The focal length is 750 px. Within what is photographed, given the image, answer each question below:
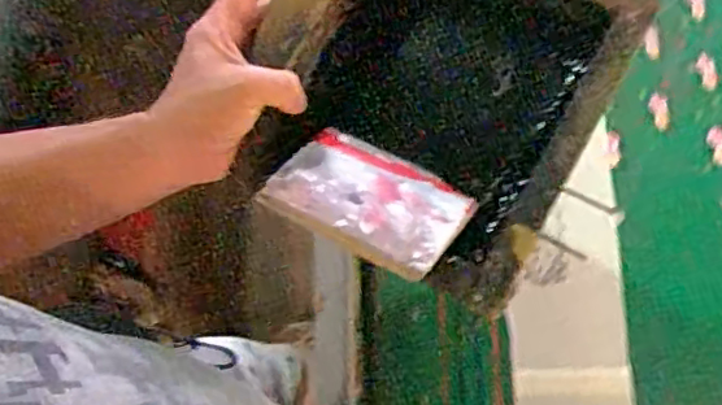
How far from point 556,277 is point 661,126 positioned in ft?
0.61

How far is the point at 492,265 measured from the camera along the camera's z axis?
51.0 centimetres

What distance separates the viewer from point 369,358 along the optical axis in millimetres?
700

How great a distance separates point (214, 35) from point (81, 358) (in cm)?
24.5

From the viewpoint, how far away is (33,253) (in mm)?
556

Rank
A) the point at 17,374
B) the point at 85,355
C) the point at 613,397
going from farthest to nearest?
the point at 613,397
the point at 85,355
the point at 17,374

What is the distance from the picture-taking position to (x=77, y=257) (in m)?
0.56

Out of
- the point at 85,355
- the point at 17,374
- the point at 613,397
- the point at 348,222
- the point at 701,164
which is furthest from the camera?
the point at 701,164

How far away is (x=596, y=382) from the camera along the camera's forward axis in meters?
0.65

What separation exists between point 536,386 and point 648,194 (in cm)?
21.7

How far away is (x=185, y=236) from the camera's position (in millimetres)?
572

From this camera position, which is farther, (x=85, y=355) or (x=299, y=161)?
(x=299, y=161)

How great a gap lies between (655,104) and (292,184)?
408 mm

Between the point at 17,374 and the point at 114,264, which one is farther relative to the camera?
the point at 114,264

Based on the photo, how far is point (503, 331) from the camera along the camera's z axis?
0.66 metres

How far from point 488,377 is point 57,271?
1.222 feet

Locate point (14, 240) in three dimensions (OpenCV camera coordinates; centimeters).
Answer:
(-25.3, 2.8, 54.7)

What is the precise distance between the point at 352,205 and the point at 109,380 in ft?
0.63

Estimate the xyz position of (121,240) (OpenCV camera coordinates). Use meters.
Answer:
(-0.181, 0.029, 0.566)

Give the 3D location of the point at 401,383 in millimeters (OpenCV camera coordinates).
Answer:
(38, 168, 693)

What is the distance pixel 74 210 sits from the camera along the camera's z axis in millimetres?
547

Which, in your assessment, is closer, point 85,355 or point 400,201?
point 85,355

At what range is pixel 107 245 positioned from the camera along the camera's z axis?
0.57 m
